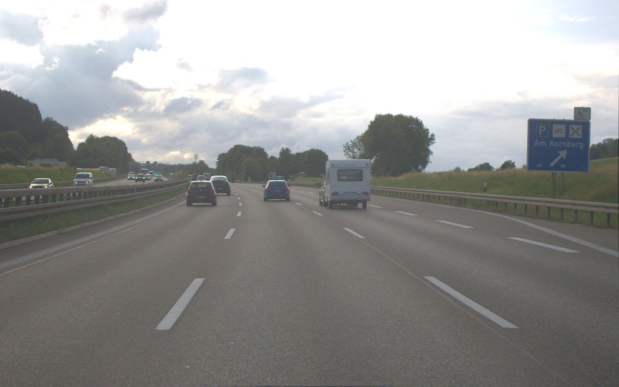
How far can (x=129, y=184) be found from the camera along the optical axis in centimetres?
5073

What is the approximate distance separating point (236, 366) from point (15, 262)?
40.5 feet

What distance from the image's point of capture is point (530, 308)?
13.1 m

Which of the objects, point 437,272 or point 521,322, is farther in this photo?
point 437,272

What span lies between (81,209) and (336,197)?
21.5 m

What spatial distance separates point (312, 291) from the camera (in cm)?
1511

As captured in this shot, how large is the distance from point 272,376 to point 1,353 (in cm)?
264

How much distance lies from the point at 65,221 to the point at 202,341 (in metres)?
23.0

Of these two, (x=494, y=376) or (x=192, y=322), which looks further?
(x=192, y=322)

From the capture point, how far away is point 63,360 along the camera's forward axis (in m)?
9.39

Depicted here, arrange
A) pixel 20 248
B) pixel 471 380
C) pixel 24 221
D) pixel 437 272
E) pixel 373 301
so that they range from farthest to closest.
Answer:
pixel 24 221
pixel 20 248
pixel 437 272
pixel 373 301
pixel 471 380

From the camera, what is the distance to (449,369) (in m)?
9.04

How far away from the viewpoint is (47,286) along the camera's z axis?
15960mm

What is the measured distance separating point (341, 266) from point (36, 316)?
780cm

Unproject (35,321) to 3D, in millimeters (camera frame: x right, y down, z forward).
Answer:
(-2955, 1424, 12030)

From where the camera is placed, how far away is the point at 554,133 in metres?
52.9

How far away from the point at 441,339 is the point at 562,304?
3.53 m

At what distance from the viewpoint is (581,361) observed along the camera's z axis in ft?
30.3

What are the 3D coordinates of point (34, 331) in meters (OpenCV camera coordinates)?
(-2.79, 1.43, 11.26)

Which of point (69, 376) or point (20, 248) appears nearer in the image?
point (69, 376)

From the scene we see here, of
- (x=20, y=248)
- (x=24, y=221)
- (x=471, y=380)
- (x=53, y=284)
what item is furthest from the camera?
(x=24, y=221)

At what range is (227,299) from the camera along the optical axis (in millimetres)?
14191

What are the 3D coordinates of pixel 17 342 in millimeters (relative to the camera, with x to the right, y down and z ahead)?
(-2745, 1443, 10473)
